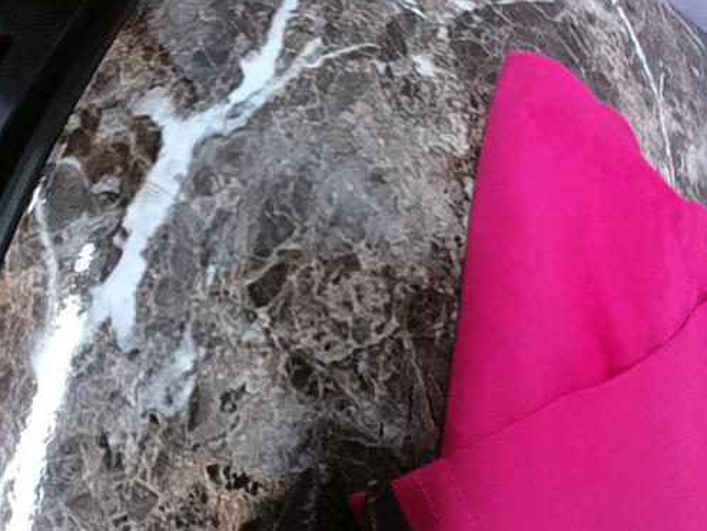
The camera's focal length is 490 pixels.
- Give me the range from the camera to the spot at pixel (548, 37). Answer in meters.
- approx. 0.175 m
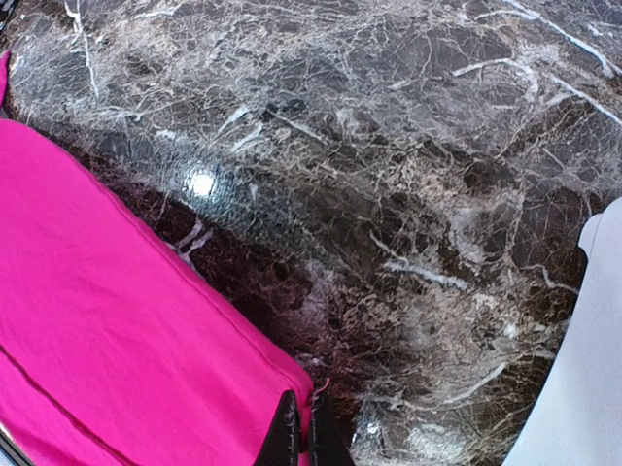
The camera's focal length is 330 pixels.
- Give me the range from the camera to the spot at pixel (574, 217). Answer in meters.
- approx. 0.149 m
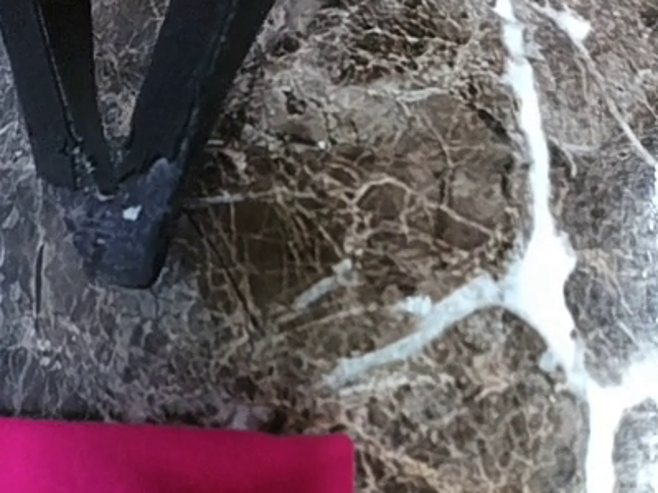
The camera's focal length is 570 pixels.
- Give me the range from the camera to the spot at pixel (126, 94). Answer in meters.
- approx. 0.135 m
